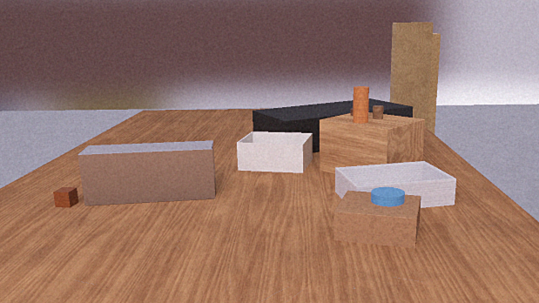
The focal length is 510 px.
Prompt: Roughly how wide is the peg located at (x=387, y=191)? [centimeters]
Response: ~3.3 centimetres

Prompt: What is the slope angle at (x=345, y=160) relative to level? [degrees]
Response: ~90 degrees

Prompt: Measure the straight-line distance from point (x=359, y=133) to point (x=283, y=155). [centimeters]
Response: ~11.2 centimetres

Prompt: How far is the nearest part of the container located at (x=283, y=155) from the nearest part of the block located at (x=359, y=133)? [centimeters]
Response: ~2.1 centimetres

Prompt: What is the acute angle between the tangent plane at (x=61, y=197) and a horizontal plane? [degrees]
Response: ~88 degrees

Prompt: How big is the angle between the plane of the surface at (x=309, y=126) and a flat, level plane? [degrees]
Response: ~90 degrees

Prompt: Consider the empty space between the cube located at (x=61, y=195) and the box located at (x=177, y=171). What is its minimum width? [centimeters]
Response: ~1.1 centimetres

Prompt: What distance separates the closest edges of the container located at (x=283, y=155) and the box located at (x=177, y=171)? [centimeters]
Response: ~8.3 centimetres

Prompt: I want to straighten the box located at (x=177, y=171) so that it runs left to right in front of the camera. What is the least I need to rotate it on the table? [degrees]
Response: ~4 degrees

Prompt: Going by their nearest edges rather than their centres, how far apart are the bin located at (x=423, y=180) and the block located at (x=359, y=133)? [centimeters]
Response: ~0.7 centimetres

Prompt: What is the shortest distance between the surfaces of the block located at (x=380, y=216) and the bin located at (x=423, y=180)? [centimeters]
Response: ~0.9 centimetres

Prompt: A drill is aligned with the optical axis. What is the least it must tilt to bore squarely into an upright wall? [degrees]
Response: ~14 degrees

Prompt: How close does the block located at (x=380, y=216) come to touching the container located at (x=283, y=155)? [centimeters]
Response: ~17.3 centimetres

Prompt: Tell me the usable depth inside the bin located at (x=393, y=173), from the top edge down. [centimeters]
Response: ~2.8 centimetres

